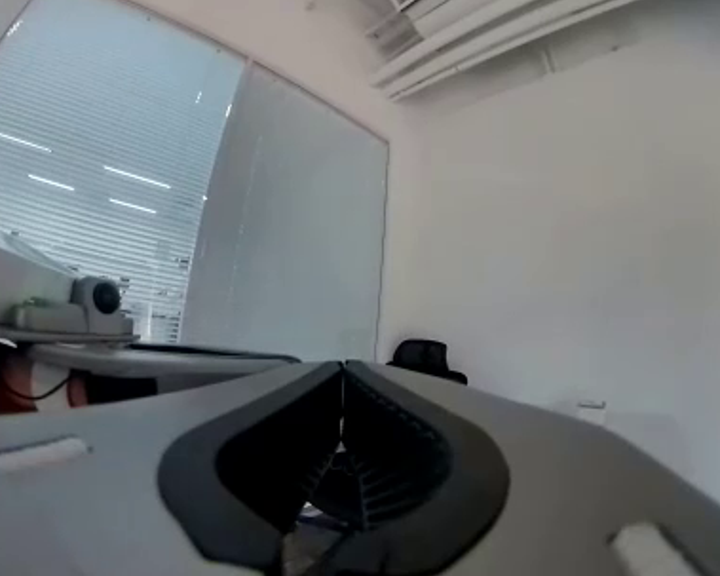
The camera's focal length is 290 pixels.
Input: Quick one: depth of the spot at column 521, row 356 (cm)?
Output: Close to 151.2 cm.
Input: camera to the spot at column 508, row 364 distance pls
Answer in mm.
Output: Estimated at 1562 mm.
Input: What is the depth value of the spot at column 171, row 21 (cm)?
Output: 82.3 cm or so.
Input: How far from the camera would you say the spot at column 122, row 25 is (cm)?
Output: 68.5 cm.
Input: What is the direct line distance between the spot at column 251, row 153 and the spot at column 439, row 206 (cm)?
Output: Roughly 130.4 cm in a straight line.
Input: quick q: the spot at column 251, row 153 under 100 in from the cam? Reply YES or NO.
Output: YES
